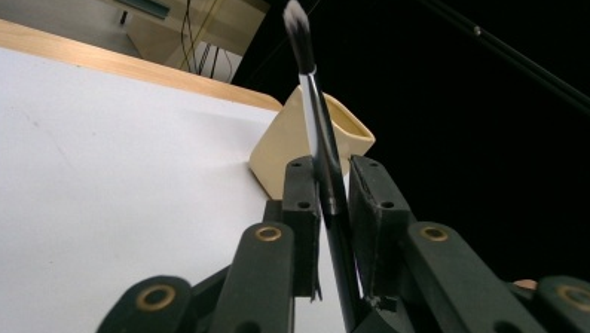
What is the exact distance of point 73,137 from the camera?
248 millimetres

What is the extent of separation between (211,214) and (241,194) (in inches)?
2.02

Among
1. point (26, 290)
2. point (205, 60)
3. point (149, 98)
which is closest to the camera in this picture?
point (26, 290)

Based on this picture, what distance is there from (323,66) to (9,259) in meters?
1.233

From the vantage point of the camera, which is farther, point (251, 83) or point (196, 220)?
point (251, 83)

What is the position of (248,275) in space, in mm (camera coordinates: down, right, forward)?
(20, -8, 59)

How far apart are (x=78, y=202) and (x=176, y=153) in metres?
0.107

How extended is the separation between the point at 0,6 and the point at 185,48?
732mm

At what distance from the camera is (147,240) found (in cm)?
22.0

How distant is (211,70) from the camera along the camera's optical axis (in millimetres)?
1797

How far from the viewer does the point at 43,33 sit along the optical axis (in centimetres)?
36.2

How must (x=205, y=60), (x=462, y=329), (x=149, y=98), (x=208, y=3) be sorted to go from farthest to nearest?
(x=205, y=60)
(x=208, y=3)
(x=149, y=98)
(x=462, y=329)

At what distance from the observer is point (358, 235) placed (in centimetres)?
9.0

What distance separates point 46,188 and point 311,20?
1274 mm

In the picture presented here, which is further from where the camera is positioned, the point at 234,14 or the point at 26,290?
the point at 234,14

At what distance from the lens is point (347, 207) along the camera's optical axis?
0.097m

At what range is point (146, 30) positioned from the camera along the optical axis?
173.6 centimetres

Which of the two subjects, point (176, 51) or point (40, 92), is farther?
point (176, 51)

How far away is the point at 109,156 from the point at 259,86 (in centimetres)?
124.0

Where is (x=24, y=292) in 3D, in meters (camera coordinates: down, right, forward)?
(0.061, -0.131, 0.158)

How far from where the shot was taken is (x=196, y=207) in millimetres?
271

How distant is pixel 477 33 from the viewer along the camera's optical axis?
3.200ft

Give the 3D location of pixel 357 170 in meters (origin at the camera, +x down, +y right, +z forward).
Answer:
(0.001, 0.019, 0.098)
